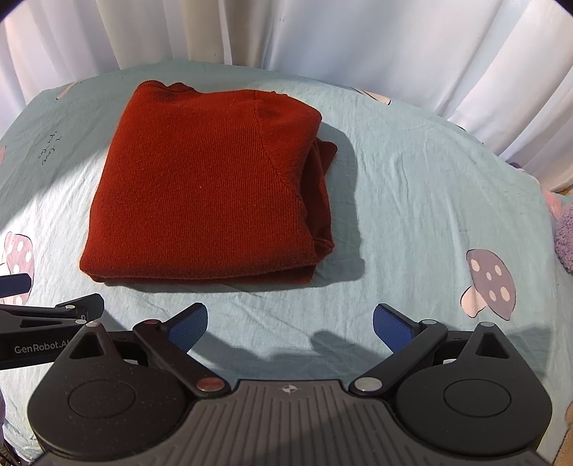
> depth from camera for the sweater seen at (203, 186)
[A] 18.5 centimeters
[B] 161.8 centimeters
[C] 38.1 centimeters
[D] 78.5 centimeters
[A]
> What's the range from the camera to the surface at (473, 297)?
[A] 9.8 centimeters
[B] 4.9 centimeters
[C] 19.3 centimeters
[C]
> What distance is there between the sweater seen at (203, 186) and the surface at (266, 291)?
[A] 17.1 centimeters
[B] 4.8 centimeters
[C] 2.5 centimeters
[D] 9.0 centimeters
[D]
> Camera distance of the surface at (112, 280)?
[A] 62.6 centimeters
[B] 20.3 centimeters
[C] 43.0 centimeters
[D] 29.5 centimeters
[B]
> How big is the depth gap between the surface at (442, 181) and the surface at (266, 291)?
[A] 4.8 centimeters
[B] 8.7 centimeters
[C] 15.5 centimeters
[A]
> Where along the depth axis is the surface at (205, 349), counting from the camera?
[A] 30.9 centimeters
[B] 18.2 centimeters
[B]
